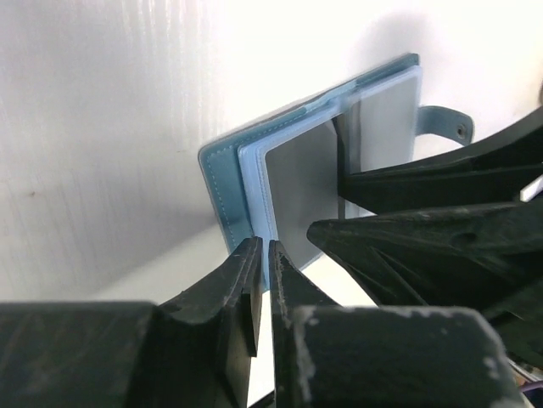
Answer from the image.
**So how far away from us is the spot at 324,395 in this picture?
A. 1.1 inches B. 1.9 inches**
A.

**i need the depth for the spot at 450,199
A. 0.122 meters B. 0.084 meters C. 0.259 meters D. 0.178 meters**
D.

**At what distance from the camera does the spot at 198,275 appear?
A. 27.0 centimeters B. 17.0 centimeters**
B.

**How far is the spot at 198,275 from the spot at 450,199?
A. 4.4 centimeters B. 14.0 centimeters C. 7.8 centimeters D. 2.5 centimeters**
B.

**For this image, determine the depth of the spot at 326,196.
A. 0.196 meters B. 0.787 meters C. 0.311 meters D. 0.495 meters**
A.

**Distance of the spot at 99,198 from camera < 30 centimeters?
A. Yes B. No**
A.

